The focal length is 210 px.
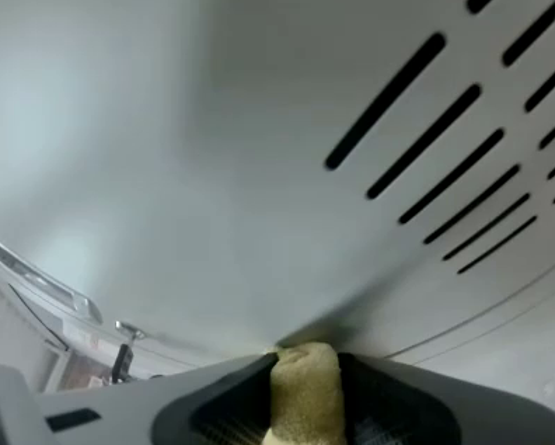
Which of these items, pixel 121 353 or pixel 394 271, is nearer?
pixel 394 271

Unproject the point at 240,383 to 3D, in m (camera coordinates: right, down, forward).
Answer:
(-0.017, 0.062, 0.069)

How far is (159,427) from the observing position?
3.9 cm

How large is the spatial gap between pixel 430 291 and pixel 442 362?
104mm

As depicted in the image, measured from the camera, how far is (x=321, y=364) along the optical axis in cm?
8.5

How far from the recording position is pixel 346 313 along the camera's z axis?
0.072 metres

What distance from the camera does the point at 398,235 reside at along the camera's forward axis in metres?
0.048

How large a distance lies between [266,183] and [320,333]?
82mm

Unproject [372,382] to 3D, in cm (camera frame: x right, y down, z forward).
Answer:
(3.6, 6.4, 6.4)

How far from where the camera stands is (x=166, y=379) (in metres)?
0.064

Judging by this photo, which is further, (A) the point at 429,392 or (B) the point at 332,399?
(B) the point at 332,399

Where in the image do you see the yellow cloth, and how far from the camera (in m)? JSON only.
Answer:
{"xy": [307, 437], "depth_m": 0.066}

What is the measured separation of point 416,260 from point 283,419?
9.2 centimetres

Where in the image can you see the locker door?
[215,114]

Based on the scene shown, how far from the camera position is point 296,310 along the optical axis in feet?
0.243

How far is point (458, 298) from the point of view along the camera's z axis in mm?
60

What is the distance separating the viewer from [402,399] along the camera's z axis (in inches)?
1.87

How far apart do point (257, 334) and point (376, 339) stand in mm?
58

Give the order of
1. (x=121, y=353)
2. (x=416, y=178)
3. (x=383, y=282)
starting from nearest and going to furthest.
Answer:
(x=416, y=178) → (x=383, y=282) → (x=121, y=353)
